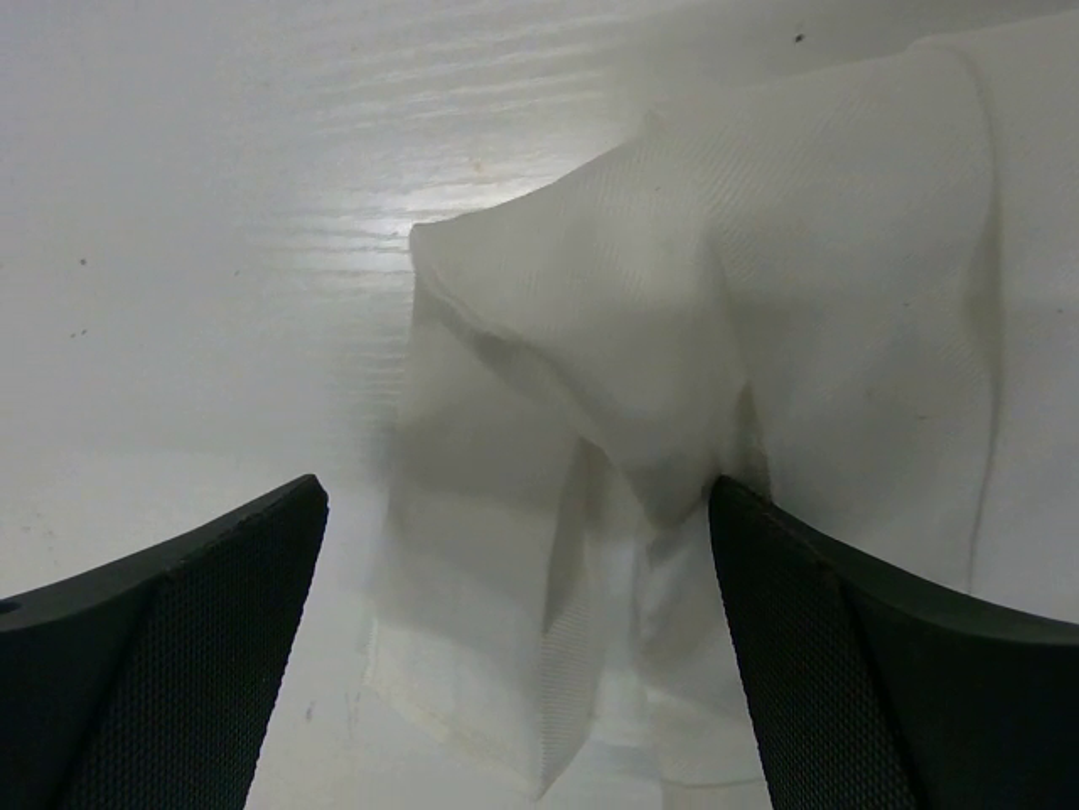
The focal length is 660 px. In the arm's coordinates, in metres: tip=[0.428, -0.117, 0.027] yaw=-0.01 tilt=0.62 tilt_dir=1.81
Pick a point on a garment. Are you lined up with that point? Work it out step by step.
Garment: pixel (803, 294)
Spot straight below the gripper: (515, 479)
Gap right in the image ≈ 0.058 m
Gap up in the image ≈ 0.044 m
Image right, in the arm's axes = (cos(yaw), sin(yaw)) = (cos(-0.01), sin(-0.01)) = (1.000, -0.010)
Image up, in the arm's axes = (-sin(yaw), cos(yaw)) = (0.010, 1.000)
Move = gap right × image right + gap up × image up = 0.058 × (1.000, -0.010) + 0.044 × (0.010, 1.000) = (0.058, 0.043) m
New position = tip + move = (0.428, -0.117) + (0.058, 0.043) = (0.486, -0.074) m
Distance to move = √(0.058² + 0.043²) = 0.072 m
Lined up (within 0.02 m)? 0.072 ≥ 0.02, so no
